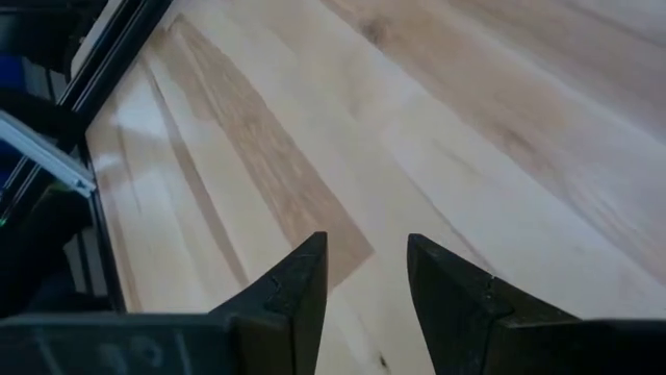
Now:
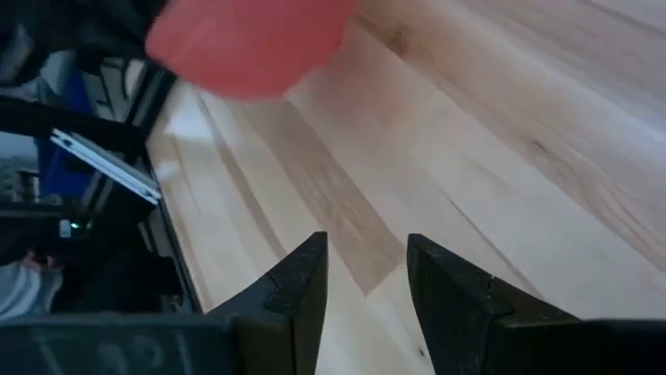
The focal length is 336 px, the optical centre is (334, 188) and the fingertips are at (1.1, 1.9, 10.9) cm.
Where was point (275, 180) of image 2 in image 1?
[230, 171]
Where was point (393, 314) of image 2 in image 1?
[351, 316]
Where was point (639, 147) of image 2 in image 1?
[616, 141]
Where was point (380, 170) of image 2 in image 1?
[346, 159]
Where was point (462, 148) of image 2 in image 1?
[435, 138]
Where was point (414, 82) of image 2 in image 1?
[388, 71]
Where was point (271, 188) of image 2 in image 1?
[224, 179]
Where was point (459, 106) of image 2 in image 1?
[434, 97]
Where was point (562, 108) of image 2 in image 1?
[540, 102]
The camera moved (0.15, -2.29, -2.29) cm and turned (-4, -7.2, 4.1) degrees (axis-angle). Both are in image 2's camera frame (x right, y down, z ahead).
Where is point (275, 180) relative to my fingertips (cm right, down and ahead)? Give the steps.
Match in image 1: (230, 171)
Lens distortion: small
Corrected for the turn = (230, 171) rotated by (4, 7.2, -4.1) degrees = (273, 154)
Parallax in y = 154 - 180 = -26 px
Pixels from centre = 154 - 188 = -34 px
Depth = (focal length * move down - pixels from centre * move ahead) / parallax = (336 * (-2.29) - (-34) * (-2.29)) / (-26) = (-769.44 - 77.86) / (-26) = -847.3 / (-26) = 32.6 cm
Right of the camera = (x - centre x) * depth / focal length = (275 - 334) * 32.6 / 336 = -5.7 cm
Down from the camera = (y - centre y) * depth / focal length = (180 - 188) * 32.6 / 336 = -0.8 cm
From the fingertips = (right, down, depth) - fingertips = (-5.7, -0.8, 32.6) - (1.1, 1.9, 10.9) = (-6.8, -2.7, 21.7) cm
If I closed now, would that point be between the fingertips? no
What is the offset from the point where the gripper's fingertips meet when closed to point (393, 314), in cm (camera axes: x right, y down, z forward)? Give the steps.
Match in image 1: (351, 316)
Lens distortion: small
Corrected for the turn = (351, 316) rotated by (4, 7.2, -4.1) degrees = (401, 289)
Parallax in y = 289 - 314 = -25 px
Pixels from centre = 289 - 188 = 101 px
Depth = (focal length * move down - pixels from centre * move ahead) / parallax = (336 * (-2.29) - 101 * (-2.29)) / (-25) = (-769.44 - (-231.29)) / (-25) = -538.15 / (-25) = 21.5 cm
Right of the camera = (x - centre x) * depth / focal length = (393 - 334) * 21.5 / 336 = 3.8 cm
Down from the camera = (y - centre y) * depth / focal length = (314 - 188) * 21.5 / 336 = 8.1 cm
From the fingertips = (right, down, depth) - fingertips = (3.8, 8.1, 21.5) - (1.1, 1.9, 10.9) = (2.7, 6.2, 10.6) cm
If I closed now, would that point be between the fingertips? no
